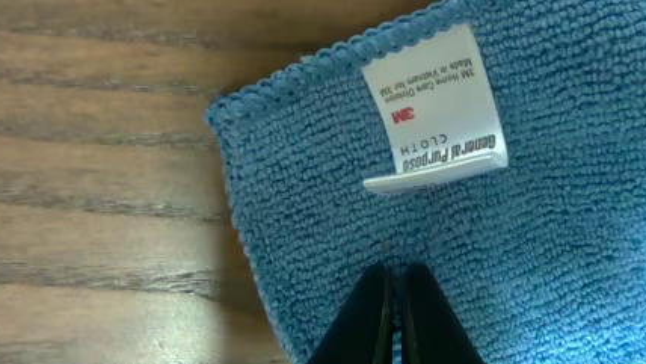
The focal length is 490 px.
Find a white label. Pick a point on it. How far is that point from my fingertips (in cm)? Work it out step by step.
Where the fingertips would meet: pixel (389, 289), depth ~ 9.5 cm
White label: pixel (433, 107), depth ~ 9.2 cm
Forward = object depth - fingertip depth = 9.2 - 9.5 = -0.3 cm
Right of the fingertips ~ 0.8 cm
Down from the fingertips ~ -3.5 cm
Total distance = sqrt(forward**2 + right**2 + down**2) = sqrt((-0.3)**2 + 0.8**2 + (-3.5)**2) = 3.6 cm
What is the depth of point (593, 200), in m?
0.09
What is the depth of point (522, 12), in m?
0.09
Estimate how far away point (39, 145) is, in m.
0.09
